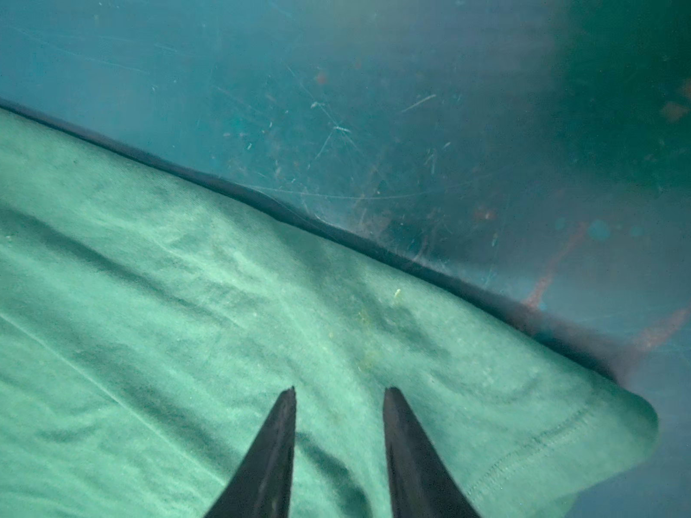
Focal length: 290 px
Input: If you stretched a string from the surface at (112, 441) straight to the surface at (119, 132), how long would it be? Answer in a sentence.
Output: Measured point to point, the surface at (112, 441) and the surface at (119, 132) are 194 millimeters apart.
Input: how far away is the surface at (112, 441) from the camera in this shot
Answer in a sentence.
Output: The surface at (112, 441) sits 200 millimeters from the camera.
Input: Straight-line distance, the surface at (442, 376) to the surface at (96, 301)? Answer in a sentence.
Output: Going straight from the surface at (442, 376) to the surface at (96, 301) covers 207 millimeters.
